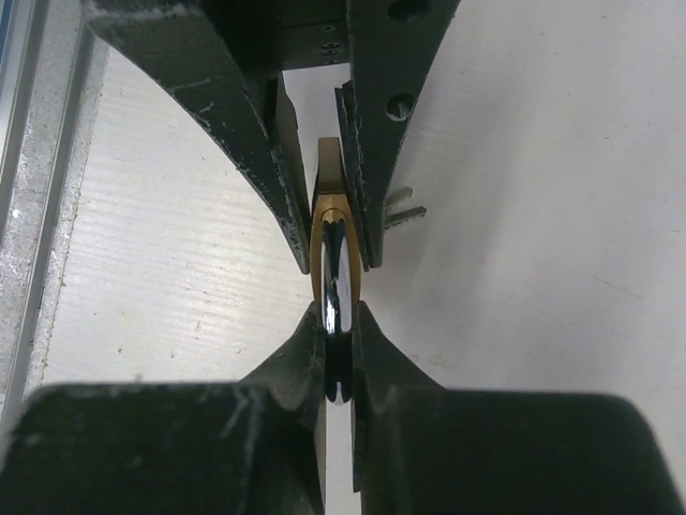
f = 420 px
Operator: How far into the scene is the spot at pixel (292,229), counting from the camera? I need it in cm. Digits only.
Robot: 14
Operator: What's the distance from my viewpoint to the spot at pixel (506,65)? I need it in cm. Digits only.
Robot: 19
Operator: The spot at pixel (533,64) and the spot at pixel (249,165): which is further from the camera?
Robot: spot at pixel (533,64)
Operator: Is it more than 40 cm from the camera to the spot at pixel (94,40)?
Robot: no
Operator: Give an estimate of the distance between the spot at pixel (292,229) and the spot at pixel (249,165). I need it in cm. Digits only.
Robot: 3
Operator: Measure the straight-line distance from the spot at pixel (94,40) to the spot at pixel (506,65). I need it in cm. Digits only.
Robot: 20
